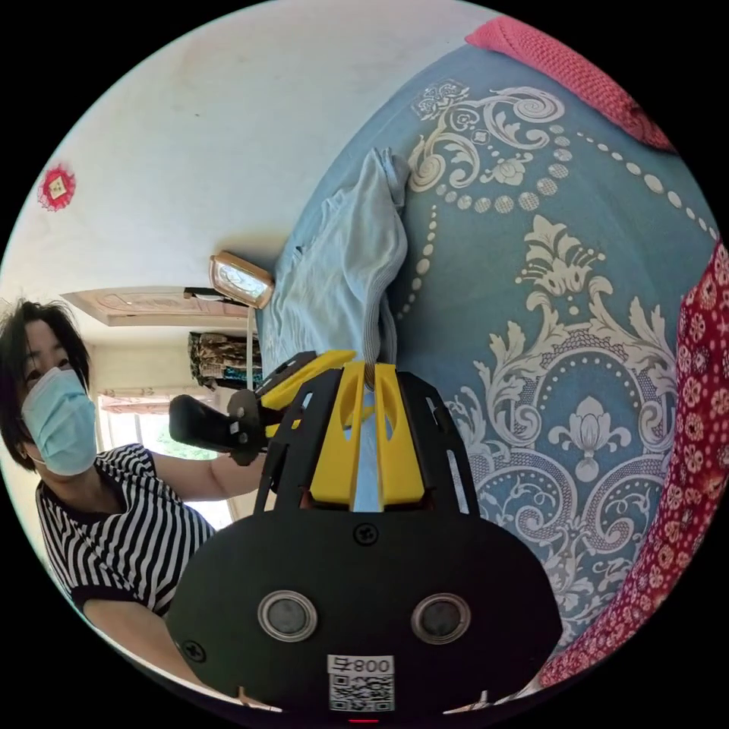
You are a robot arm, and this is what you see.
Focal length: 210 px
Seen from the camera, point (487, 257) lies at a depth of 7.2 in.
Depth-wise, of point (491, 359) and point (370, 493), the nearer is point (491, 359).
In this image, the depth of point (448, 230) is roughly 8.7 in.
